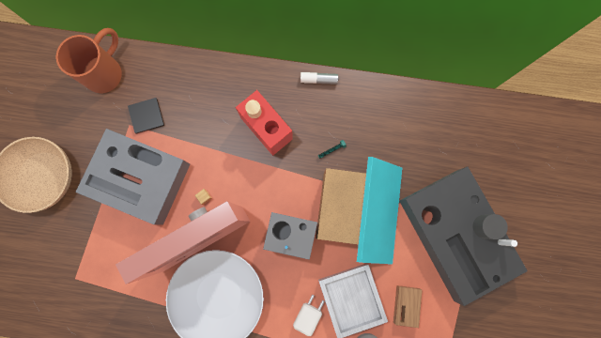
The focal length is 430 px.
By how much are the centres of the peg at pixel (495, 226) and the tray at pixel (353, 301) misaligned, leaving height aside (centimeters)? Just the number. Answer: 24.1
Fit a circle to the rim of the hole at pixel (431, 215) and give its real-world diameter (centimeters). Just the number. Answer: 3.2
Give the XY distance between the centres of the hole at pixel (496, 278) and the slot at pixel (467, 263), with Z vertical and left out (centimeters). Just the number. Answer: 5.0
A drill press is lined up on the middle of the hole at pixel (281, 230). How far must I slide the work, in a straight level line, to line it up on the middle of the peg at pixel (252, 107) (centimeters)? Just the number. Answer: 19.3
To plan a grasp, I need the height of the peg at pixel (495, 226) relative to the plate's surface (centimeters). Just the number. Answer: 3.6
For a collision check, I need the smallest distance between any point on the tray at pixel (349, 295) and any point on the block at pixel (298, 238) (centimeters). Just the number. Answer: 4.2
